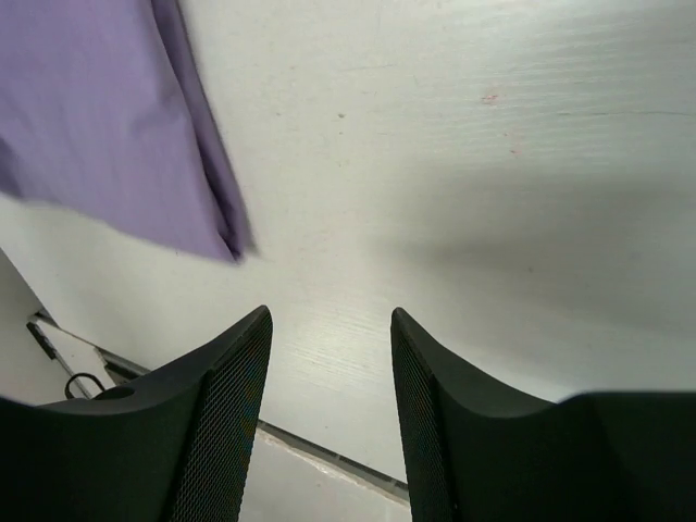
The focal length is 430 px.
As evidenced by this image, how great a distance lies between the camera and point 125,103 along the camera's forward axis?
0.251 m

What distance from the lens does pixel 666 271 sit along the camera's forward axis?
15.2 centimetres

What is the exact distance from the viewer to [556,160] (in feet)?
0.496

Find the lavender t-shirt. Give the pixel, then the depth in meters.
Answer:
(103, 121), 0.274 meters

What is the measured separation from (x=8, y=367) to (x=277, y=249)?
761 millimetres

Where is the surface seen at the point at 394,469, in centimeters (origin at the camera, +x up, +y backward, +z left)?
(-16.5, -34.6, -3.7)

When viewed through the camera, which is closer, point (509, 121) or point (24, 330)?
point (509, 121)

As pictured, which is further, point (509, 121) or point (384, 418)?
point (384, 418)

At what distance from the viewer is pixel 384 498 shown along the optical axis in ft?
1.237

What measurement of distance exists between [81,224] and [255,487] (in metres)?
0.401

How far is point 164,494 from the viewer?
0.217ft

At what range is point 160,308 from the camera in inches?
16.32

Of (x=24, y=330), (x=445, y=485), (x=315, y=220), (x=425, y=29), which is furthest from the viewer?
(x=24, y=330)

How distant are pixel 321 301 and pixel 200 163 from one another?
0.357ft

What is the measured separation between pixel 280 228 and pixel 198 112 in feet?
0.252

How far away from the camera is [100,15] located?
0.729ft

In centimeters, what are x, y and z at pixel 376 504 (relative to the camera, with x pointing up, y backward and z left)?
(-21.9, -39.1, -2.6)

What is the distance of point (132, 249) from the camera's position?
0.375 meters
